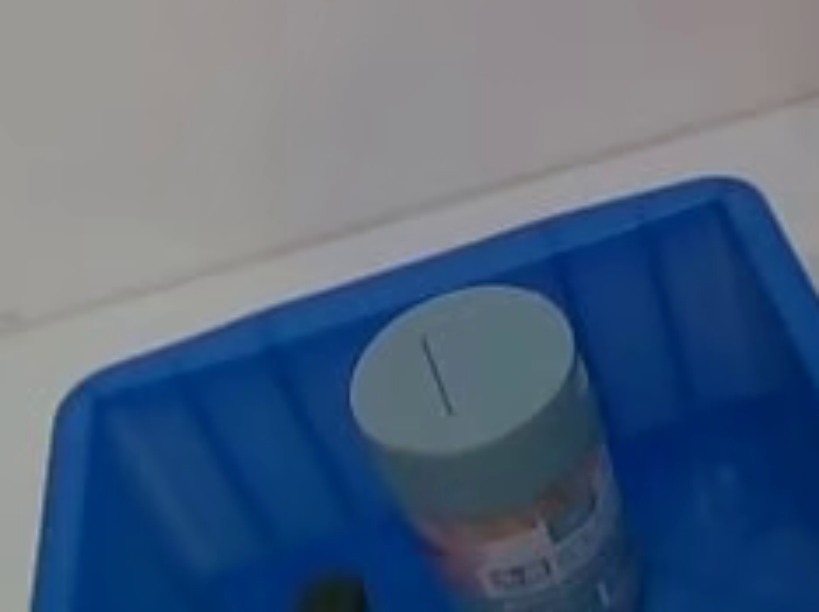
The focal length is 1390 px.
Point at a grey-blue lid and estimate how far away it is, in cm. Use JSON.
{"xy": [474, 407], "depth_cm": 28.3}
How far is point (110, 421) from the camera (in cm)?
33.2
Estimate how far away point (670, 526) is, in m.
0.35
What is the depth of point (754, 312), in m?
0.34
